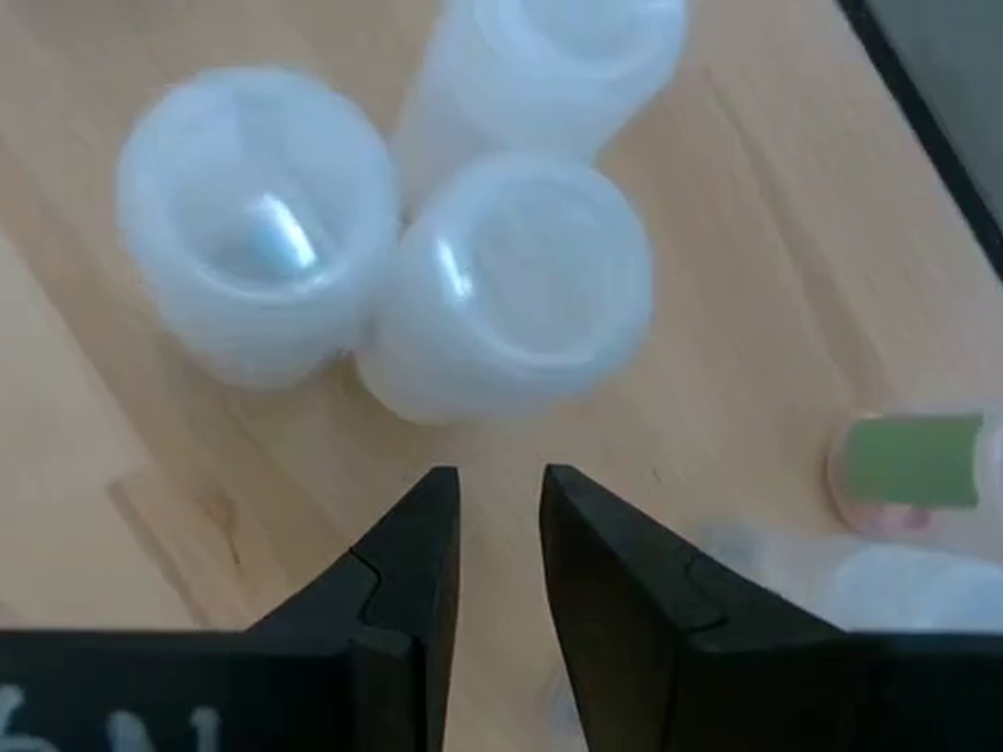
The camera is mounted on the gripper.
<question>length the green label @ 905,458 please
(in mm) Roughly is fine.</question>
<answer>27 mm</answer>
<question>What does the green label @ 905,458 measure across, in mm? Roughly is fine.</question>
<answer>19 mm</answer>
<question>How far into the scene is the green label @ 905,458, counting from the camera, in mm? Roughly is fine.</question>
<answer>144 mm</answer>
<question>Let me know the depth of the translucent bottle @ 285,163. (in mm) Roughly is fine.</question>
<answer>77 mm</answer>
